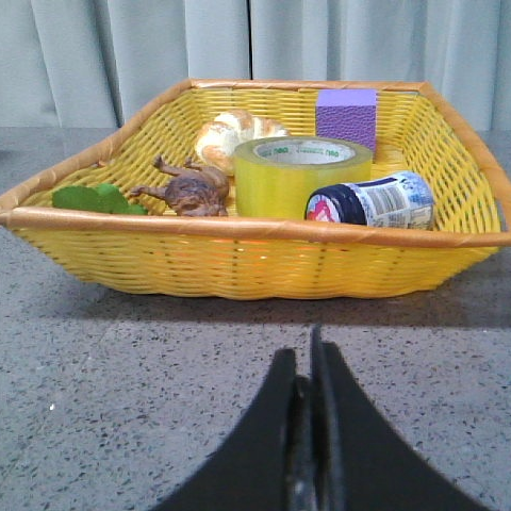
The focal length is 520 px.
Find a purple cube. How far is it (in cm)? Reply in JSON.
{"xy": [344, 113], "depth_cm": 51.1}
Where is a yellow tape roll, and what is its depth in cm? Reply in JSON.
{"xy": [301, 171], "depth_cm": 37.0}
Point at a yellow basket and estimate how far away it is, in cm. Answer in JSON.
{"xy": [260, 261], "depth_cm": 27.6}
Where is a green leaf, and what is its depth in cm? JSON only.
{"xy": [94, 199], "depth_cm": 29.6}
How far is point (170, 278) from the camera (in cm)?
29.1
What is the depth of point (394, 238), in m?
0.256
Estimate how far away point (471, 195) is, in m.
0.343
